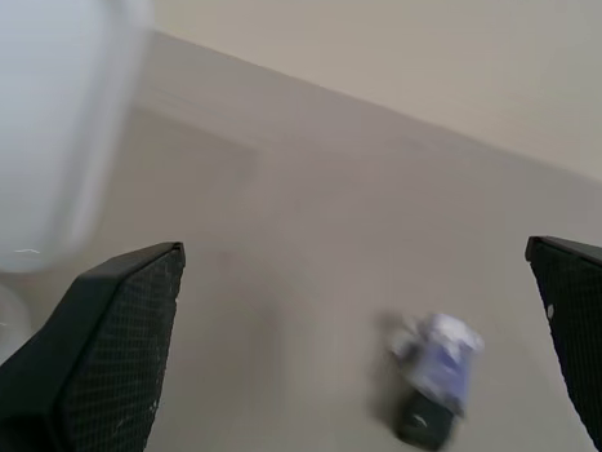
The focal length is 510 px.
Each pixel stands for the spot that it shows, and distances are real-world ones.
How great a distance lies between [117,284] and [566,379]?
7.5cm

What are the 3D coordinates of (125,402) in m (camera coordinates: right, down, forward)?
(-0.025, 0.025, 0.072)

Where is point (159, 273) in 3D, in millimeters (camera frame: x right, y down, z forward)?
(-24, 8, 88)

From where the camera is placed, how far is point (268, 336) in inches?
6.20

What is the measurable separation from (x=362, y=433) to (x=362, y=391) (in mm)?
13

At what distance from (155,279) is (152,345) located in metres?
0.011

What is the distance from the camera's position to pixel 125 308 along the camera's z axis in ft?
0.240

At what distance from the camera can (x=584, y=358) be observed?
80mm

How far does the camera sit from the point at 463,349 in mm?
169

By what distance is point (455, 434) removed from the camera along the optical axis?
14.8cm

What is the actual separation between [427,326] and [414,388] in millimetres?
23

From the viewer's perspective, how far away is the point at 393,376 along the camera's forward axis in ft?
0.529

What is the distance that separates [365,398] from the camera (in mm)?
154

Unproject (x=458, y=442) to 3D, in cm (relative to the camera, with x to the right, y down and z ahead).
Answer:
(4.6, 6.3, 14.6)

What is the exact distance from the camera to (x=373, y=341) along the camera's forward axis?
16.7cm

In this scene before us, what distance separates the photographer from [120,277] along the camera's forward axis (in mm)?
75

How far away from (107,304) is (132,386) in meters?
0.014
